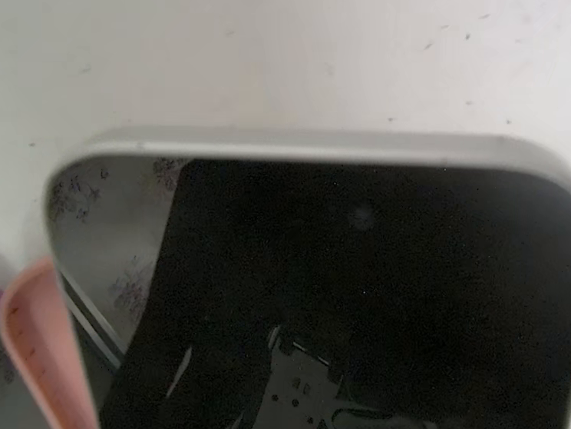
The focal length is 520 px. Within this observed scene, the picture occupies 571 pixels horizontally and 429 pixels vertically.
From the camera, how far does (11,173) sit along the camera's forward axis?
13.8 cm

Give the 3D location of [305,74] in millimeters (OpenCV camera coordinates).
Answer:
(5, -32, 124)

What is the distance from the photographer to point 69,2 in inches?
4.92

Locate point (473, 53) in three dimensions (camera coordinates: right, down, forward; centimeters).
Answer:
(4.5, -3.6, 11.9)

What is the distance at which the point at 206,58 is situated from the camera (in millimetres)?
126

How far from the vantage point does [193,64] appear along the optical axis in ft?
0.41

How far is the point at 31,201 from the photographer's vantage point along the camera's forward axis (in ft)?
0.46

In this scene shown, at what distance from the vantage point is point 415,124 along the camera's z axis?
125 mm

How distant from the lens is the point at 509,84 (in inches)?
4.73

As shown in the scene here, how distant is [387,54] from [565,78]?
0.04 m

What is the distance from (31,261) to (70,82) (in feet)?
0.15

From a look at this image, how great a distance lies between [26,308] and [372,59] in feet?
0.35

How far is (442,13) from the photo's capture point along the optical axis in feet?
0.39

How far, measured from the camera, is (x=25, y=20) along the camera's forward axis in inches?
5.00

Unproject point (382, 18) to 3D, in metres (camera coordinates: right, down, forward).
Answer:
(0.023, -0.044, 0.119)

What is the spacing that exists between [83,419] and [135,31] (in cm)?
9.8
